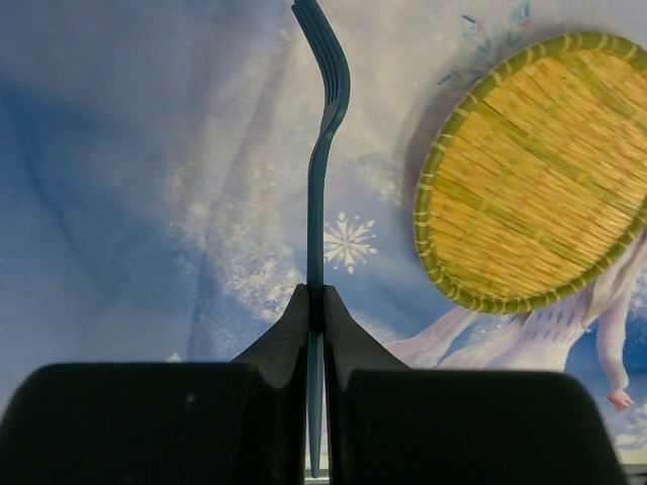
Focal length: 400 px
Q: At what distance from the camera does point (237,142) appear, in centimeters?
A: 20.6
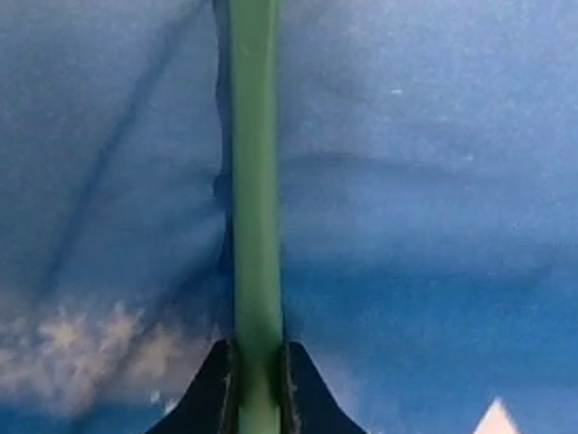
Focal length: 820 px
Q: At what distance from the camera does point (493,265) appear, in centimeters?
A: 15.3
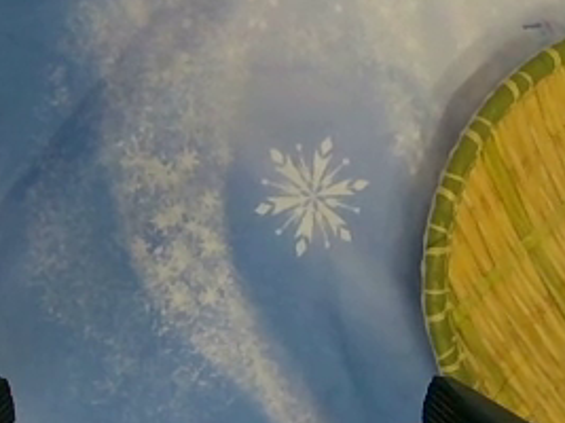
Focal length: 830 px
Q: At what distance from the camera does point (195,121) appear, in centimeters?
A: 29.0
